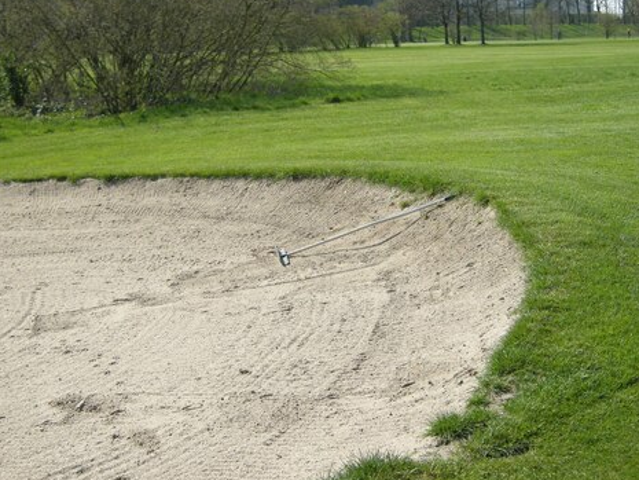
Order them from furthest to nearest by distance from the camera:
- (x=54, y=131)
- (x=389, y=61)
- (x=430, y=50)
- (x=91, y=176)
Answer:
(x=430, y=50), (x=389, y=61), (x=54, y=131), (x=91, y=176)

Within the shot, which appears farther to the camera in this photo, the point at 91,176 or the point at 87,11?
the point at 87,11

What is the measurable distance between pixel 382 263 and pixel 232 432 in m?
4.84

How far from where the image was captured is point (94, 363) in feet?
31.3

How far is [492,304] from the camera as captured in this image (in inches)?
363

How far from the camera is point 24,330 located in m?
10.8

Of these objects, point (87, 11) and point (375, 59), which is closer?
point (87, 11)

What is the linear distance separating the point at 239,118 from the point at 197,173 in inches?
353

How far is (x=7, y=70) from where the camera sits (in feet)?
96.4

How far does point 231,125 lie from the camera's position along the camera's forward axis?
23.8 meters

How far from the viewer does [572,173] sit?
13.8 m

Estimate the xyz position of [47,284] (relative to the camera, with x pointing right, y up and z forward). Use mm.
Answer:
(-3561, -574, 12503)

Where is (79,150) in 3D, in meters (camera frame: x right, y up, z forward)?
(-5.35, 1.99, 21.17)

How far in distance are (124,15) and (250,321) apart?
18.7m

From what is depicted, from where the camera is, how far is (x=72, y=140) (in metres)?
22.6

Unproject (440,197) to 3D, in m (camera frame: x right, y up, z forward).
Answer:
(1.65, 0.58, 12.93)

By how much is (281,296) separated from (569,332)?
13.6ft

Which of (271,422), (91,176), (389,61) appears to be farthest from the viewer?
(389,61)

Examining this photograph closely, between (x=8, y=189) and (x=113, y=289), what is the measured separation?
19.7 feet

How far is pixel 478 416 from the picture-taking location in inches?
263

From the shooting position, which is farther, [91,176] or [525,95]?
[525,95]

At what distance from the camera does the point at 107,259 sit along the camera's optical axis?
1352cm

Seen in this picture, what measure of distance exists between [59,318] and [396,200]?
16.7ft
